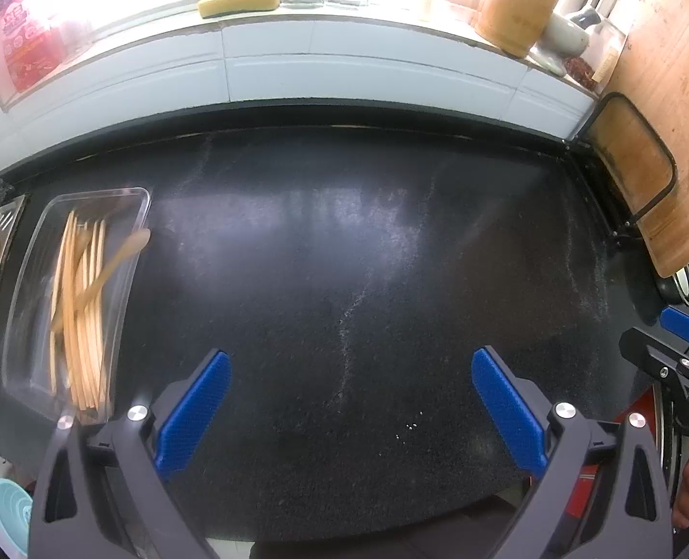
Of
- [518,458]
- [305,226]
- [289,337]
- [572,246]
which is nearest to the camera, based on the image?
[518,458]

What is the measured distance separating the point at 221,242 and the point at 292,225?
82mm

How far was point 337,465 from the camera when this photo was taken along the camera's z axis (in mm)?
235

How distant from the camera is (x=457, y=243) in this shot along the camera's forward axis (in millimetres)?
348

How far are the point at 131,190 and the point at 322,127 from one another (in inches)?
11.08

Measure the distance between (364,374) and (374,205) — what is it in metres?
0.198

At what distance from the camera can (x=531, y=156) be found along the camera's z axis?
462 mm

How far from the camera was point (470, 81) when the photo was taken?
1.152 feet

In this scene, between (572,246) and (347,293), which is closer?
(347,293)

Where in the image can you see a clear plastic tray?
(23, 290)

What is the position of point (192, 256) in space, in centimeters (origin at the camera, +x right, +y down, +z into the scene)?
(-16.7, -2.4, 29.7)

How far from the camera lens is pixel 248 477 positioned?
0.720 ft

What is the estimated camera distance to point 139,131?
0.337 m

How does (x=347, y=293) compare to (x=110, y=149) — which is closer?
(x=347, y=293)

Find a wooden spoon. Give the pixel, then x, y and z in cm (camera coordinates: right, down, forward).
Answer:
(115,261), at (-23.0, -1.5, 23.4)

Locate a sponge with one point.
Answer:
(238, 1)

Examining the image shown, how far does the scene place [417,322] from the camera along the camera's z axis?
0.301 meters

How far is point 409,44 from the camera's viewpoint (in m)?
0.297

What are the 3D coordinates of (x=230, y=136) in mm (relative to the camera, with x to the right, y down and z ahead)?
(-168, -207, 376)

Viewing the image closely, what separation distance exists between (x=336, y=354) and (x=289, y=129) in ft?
1.058
